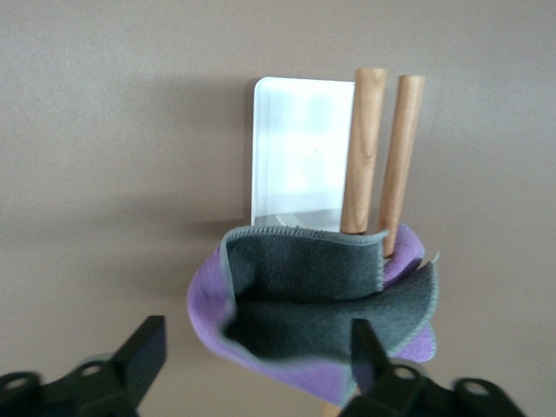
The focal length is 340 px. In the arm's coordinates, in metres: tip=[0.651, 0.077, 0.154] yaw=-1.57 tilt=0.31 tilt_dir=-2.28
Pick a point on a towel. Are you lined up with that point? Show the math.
Towel: at (274, 300)
Going straight down, the gripper lands at: (252, 315)
Error right in the image ~ 0.015 m
Error up in the image ~ 0.002 m
Image right, in the arm's axes = (cos(yaw), sin(yaw)) = (cos(-1.57), sin(-1.57)) = (0.001, -1.000)
Image up, in the arm's axes = (-sin(yaw), cos(yaw)) = (1.000, 0.001)
Move = error right * image right + error up * image up = 0.015 * (0.001, -1.000) + 0.002 * (1.000, 0.001) = (0.002, -0.015) m
Target = tip + move = (0.651, 0.077) + (0.002, -0.015) = (0.653, 0.062) m
Distance to move = sqrt(0.002**2 + (-0.015)**2) = 0.015 m
Lined up (within 0.02 m)? 0.015 < 0.02, so yes
